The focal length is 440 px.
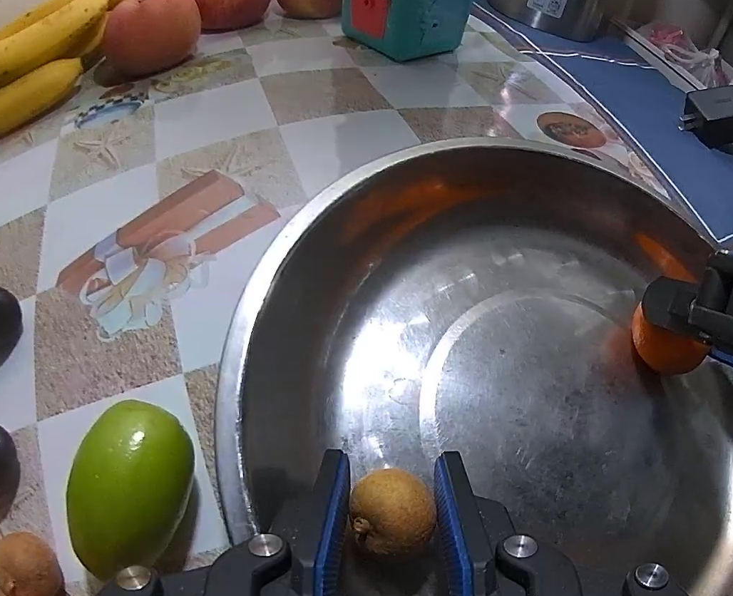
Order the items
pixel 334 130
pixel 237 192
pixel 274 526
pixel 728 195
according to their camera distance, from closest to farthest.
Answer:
pixel 274 526, pixel 237 192, pixel 334 130, pixel 728 195

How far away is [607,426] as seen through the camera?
145 millimetres

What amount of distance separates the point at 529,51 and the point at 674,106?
6.30 inches

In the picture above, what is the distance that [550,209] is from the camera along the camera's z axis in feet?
0.615

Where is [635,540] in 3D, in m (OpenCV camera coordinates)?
(0.099, 0.087, 0.120)

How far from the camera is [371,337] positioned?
0.156 meters

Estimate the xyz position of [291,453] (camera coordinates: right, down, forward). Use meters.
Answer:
(-0.022, 0.044, 0.118)

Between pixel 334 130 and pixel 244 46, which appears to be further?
pixel 244 46

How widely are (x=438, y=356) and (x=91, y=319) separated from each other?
13.9 centimetres

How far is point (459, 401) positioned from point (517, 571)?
0.274ft

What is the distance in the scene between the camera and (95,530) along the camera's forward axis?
0.287 feet

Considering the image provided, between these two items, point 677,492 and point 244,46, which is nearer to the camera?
point 677,492

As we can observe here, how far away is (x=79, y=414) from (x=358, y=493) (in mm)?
108

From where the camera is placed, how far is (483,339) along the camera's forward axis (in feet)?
0.531

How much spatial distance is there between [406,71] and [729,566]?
0.329 m

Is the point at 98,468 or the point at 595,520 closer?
the point at 98,468

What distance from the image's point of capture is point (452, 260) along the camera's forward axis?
0.585 feet

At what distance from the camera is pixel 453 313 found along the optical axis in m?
0.167

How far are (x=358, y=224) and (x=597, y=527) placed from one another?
0.140 metres

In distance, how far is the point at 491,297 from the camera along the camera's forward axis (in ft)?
0.565

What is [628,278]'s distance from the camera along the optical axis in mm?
184

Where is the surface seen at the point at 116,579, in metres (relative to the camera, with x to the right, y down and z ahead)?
(-0.047, 0.049, 0.058)

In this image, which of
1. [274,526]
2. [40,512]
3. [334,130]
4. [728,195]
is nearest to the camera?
[274,526]
